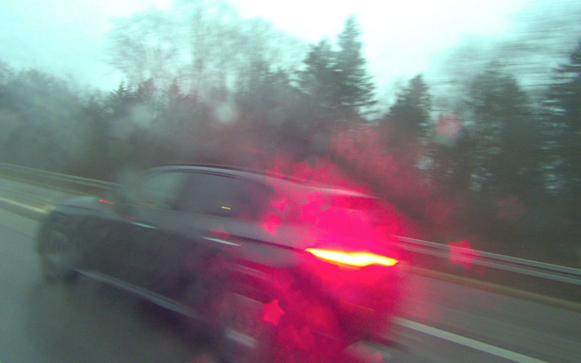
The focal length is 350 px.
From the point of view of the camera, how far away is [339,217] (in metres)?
2.51

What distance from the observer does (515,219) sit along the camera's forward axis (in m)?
25.9

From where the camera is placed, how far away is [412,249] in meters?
2.24

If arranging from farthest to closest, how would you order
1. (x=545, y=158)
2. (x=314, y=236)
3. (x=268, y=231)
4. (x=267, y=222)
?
1. (x=545, y=158)
2. (x=267, y=222)
3. (x=268, y=231)
4. (x=314, y=236)

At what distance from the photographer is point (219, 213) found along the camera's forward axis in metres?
3.43

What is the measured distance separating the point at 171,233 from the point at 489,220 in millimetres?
12573

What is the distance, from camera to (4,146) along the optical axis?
2057cm

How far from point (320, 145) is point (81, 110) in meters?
22.3

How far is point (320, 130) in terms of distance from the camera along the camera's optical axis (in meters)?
61.9

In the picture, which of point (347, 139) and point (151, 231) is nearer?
point (151, 231)

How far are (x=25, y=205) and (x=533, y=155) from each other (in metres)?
20.6

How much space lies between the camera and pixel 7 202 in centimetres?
1021

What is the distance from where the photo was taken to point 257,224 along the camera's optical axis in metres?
2.87

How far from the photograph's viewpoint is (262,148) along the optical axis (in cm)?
4540

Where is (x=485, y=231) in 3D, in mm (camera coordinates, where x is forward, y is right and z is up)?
(12626, 6933, -1698)

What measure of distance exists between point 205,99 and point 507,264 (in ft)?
53.7

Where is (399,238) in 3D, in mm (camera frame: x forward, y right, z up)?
(2338, 725, -365)

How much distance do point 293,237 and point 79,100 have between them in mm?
32319

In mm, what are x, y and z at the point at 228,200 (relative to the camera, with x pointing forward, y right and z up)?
(3316, -601, -176)

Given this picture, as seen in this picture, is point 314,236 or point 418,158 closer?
point 314,236

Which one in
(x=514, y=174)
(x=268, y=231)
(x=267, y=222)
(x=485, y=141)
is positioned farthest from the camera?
(x=485, y=141)

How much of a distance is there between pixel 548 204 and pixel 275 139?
936 inches

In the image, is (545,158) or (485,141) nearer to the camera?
(545,158)
